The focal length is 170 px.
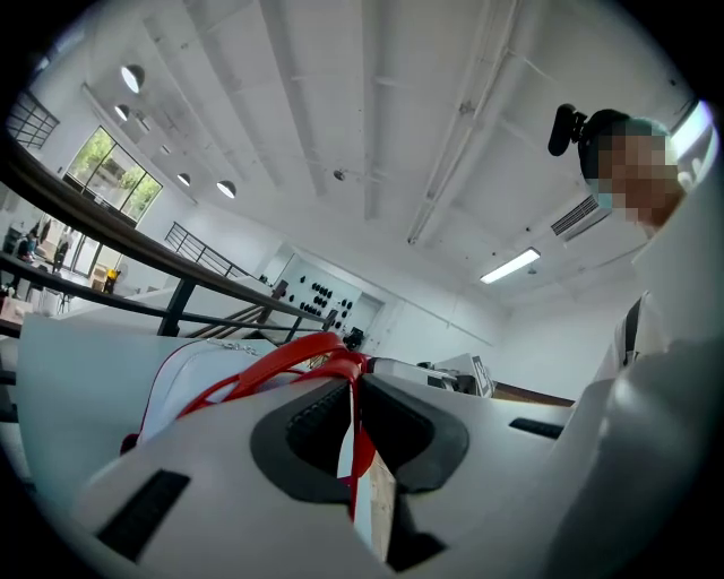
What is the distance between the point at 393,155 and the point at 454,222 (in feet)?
5.38

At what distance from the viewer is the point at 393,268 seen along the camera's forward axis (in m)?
3.97

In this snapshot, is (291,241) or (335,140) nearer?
(335,140)

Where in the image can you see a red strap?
(274, 363)

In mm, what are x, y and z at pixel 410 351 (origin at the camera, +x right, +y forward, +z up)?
(1090, 3563, -1333)

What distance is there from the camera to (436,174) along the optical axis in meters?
2.18

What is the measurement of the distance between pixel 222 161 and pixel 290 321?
18.332 feet

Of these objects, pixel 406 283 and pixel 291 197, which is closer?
pixel 406 283

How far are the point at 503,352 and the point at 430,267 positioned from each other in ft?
8.82

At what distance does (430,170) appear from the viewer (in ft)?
7.65

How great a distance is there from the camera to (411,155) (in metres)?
2.26

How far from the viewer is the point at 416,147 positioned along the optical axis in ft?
6.85

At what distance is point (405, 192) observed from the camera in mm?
3004

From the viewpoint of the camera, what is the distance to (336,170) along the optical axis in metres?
2.29

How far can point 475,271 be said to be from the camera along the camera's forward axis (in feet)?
11.89

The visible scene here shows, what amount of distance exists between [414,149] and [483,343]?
13.779 feet

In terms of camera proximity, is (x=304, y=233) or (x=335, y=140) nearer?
(x=335, y=140)

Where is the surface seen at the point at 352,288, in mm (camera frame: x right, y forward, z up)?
(-281, 5945, 59)
